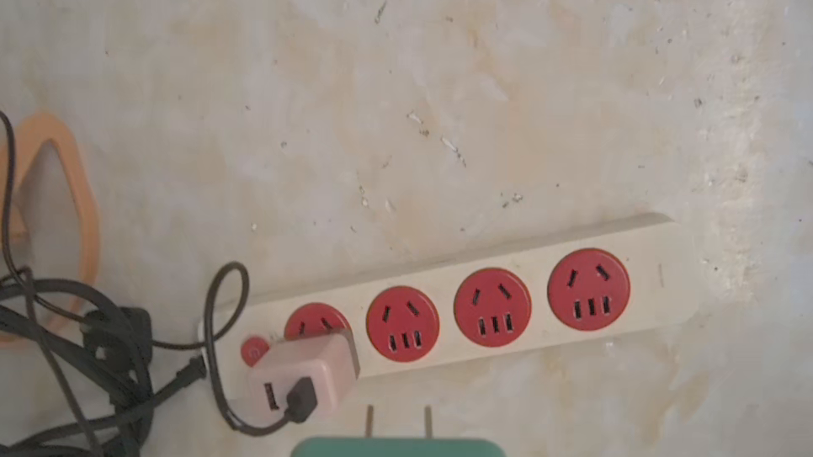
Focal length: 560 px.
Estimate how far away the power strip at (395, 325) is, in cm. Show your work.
Real span ≈ 24.0 cm
Endpoints: (219, 363), (696, 261)
Span in pixels = √((696 − 219)² + (363 − 261)²) = 488 px
Distance = focal length × real span ÷ span in pixels = 560 × 24.0 ÷ 488 = 27.5 cm
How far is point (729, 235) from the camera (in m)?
0.276
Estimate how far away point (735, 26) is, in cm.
25.7
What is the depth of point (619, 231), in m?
0.259
